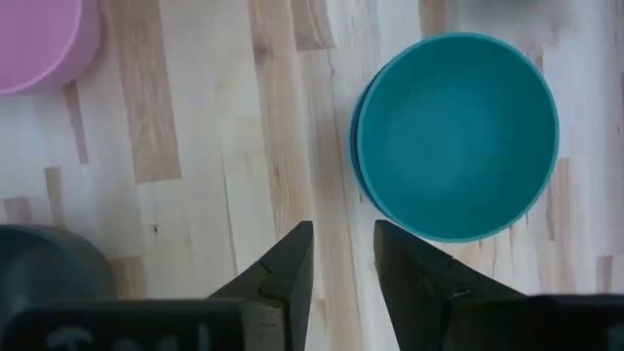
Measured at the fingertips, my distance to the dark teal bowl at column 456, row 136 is 21.9 cm.
